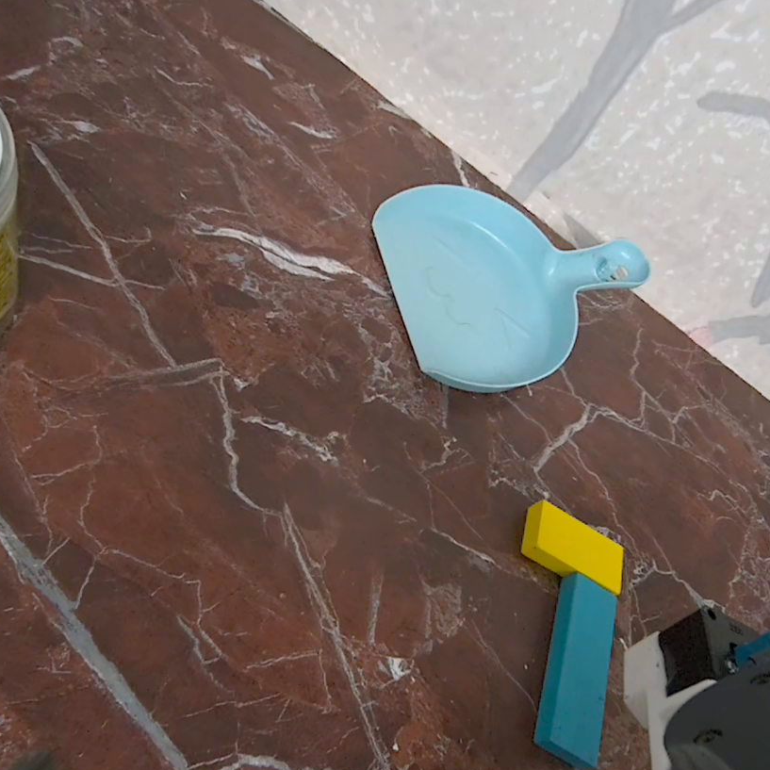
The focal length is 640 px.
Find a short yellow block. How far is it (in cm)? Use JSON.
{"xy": [571, 532], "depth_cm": 37.1}
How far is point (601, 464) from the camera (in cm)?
42.8
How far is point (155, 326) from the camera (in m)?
0.33
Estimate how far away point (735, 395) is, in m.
0.53
